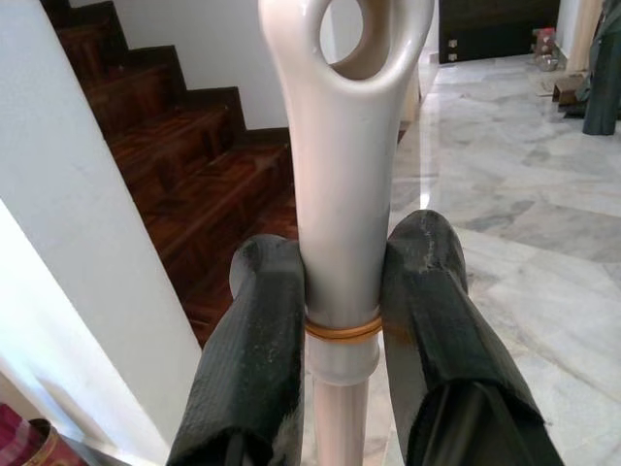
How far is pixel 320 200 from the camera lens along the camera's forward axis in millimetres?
77

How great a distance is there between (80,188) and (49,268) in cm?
10.6

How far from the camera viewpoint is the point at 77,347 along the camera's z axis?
600mm

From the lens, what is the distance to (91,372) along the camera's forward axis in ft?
2.098

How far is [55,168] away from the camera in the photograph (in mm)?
480

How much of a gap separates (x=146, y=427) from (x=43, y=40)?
24.78 inches

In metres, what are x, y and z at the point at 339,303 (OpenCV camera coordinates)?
(0.006, 0.016, 0.090)

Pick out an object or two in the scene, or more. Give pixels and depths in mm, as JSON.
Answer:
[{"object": "broom handle", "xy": [342, 195], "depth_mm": 76}]

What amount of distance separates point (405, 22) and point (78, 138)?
1.781ft

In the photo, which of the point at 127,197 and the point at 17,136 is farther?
the point at 127,197

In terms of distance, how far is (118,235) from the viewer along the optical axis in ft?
1.857

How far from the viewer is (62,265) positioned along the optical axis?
498mm

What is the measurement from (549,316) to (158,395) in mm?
989

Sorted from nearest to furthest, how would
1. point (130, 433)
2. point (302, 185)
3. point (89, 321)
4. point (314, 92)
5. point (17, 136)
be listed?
point (314, 92), point (302, 185), point (17, 136), point (89, 321), point (130, 433)

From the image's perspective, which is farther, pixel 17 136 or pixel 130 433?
pixel 130 433

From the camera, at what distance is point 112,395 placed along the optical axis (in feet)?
2.236

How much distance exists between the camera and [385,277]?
91 millimetres

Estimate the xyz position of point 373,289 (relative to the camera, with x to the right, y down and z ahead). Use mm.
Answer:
(14, 13, 91)
